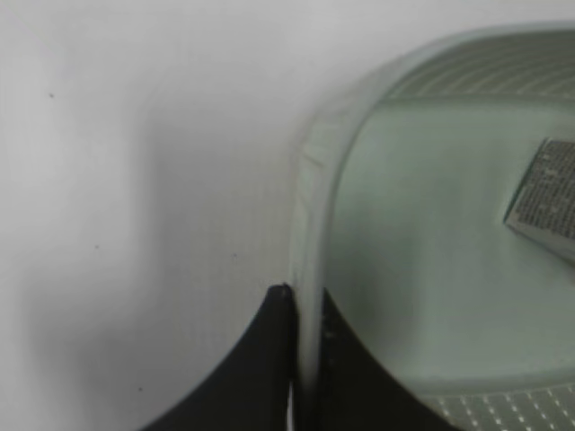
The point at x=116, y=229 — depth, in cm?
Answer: It's 14.8cm away.
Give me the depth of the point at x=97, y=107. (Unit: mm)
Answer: Close to 141mm.
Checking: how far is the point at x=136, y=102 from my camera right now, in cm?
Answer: Roughly 14.3cm from the viewpoint.
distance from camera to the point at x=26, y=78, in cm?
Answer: The point at x=26, y=78 sits about 13.4cm away.
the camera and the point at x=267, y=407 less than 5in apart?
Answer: Yes.
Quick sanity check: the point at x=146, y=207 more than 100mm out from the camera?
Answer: Yes.
